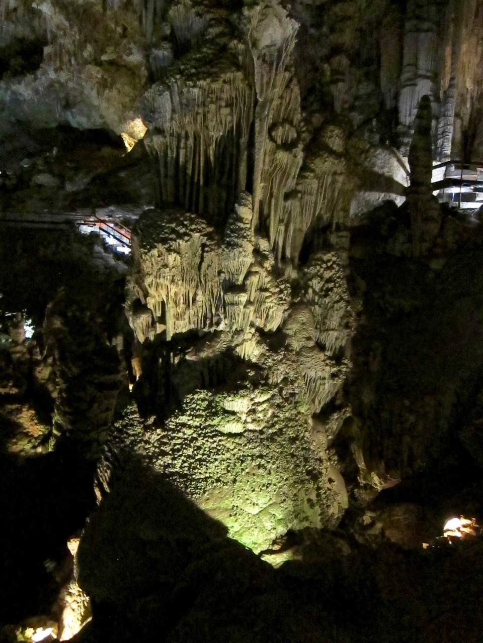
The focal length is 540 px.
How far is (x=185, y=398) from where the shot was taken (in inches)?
277

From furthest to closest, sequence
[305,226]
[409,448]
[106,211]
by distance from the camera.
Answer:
[106,211]
[409,448]
[305,226]

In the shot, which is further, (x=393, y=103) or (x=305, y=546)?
(x=393, y=103)

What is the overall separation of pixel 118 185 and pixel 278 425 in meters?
10.0

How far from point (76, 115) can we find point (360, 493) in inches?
512

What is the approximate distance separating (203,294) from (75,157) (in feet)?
34.3

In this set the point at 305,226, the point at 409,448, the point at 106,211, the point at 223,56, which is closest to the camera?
the point at 223,56

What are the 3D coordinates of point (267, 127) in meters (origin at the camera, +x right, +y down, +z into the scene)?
(0.34, -2.52, 7.01)

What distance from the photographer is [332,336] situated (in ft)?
26.6

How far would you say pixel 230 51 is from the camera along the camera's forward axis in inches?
262

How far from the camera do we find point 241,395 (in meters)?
6.99

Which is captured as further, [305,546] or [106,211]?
[106,211]

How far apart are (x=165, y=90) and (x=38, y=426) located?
26.6 feet

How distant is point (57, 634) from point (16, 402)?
5.17 m

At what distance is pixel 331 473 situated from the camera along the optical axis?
7.91m

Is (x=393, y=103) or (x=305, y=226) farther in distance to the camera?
(x=393, y=103)

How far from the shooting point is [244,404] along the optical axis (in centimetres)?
702

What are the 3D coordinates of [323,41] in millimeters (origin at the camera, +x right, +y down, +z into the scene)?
(1847, -6287, 12141)

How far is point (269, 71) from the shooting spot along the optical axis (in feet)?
21.9

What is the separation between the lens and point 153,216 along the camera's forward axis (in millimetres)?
7008

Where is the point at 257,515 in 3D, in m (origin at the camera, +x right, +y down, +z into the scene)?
(0.21, 2.50, 6.96)

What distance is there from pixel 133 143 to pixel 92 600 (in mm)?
13162

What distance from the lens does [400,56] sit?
14.8 metres
